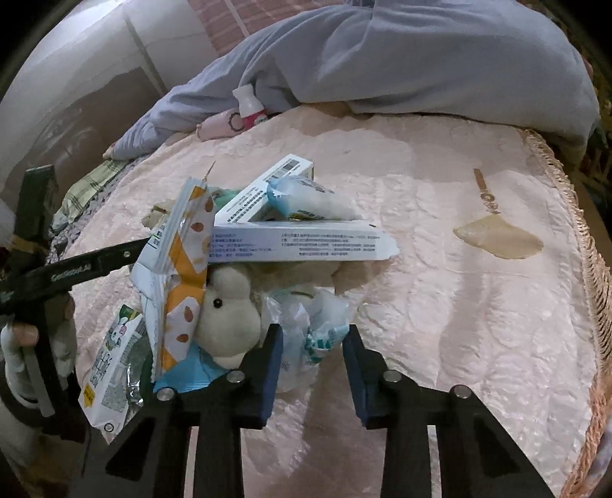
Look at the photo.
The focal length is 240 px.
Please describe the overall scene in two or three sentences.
The photograph shows a bed covered with a pale pink quilted spread, on which a pile of packages, a long box and a soft toy has been gathered. A bunched greyish-blue fabric lies along the far side of the bed. Black gripper jaws reach in from the bottom edge, and another black device is visible at the left beside a gloved hand.
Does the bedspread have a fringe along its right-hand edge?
Yes, it does.
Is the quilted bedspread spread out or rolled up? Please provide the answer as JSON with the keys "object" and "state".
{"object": "quilted bedspread", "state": "spread out"}
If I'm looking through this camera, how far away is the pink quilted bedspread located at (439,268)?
13.7 centimetres
